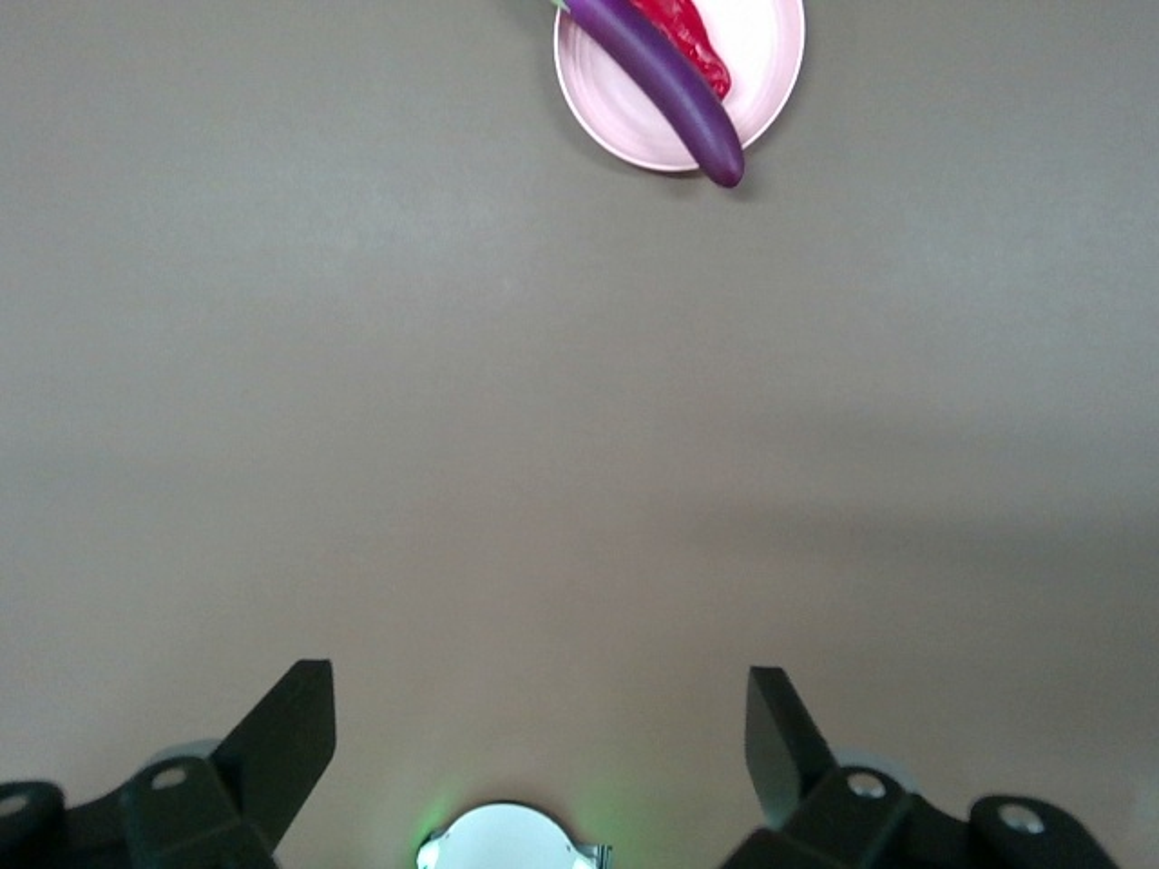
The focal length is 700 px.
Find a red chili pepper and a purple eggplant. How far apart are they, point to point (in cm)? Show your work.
Red chili pepper: at (690, 44), depth ≈ 55.0 cm
Purple eggplant: at (707, 125), depth ≈ 53.5 cm
Offset across the image ≈ 7.2 cm
Depth offset = 55.0 − 53.5 = 1.5 cm
Distance = √(offset across the image² + depth offset²) = √(7.2² + 1.5²) = 7.4 cm
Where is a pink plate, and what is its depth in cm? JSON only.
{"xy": [757, 35], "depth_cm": 56.2}
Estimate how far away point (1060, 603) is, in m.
0.655
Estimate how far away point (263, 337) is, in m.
0.651
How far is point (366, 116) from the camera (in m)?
0.607
